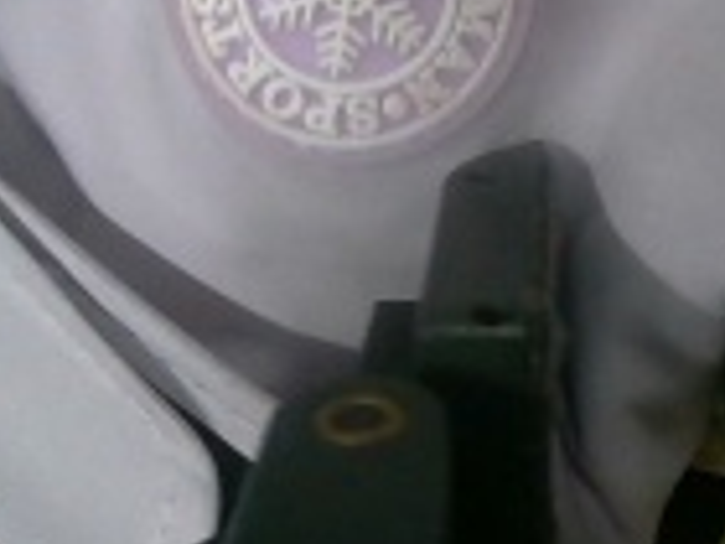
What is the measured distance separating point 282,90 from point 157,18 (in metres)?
0.01

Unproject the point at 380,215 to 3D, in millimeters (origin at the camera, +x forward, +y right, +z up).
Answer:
(95, 2, 5)

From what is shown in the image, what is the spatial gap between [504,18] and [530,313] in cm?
2.7

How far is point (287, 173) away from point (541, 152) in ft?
0.07

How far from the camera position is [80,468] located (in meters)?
0.09

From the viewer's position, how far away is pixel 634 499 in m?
0.09

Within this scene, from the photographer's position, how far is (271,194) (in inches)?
3.75

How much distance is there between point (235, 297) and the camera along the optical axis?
98mm

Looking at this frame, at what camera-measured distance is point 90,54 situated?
3.87 inches

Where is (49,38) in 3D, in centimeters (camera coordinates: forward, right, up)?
(10.0, -2.6, 2.0)

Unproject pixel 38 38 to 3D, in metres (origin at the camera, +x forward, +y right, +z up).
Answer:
(0.101, -0.027, 0.020)

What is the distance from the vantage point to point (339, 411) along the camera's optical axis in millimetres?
74

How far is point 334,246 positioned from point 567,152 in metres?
0.02

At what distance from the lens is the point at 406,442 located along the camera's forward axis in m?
0.07

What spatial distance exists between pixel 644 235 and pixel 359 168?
0.079 feet

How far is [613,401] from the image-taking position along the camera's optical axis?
0.09 metres

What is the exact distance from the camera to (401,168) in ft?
0.31
